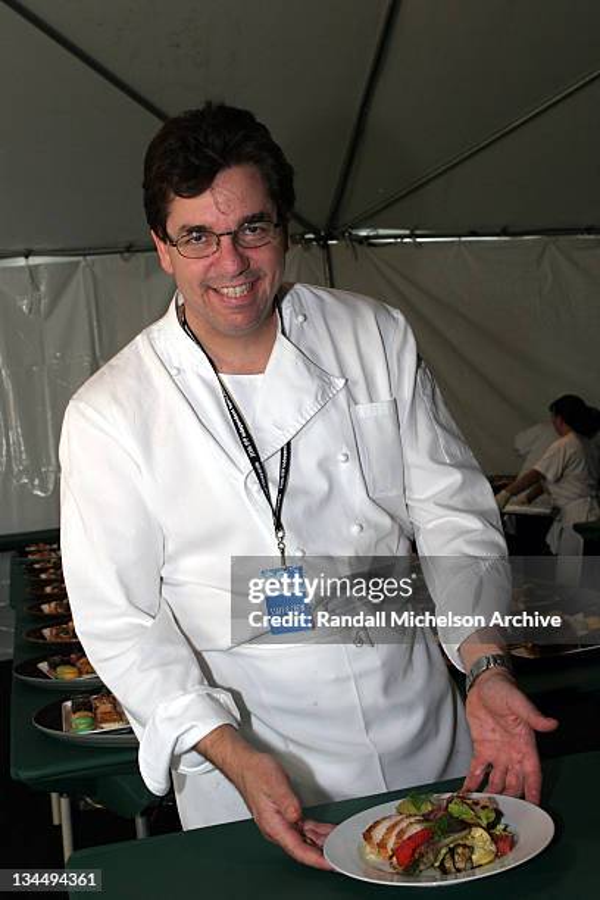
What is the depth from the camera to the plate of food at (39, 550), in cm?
527.0
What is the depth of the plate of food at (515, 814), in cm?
122.7
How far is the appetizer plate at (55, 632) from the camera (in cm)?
314.1
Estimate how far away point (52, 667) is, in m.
2.63
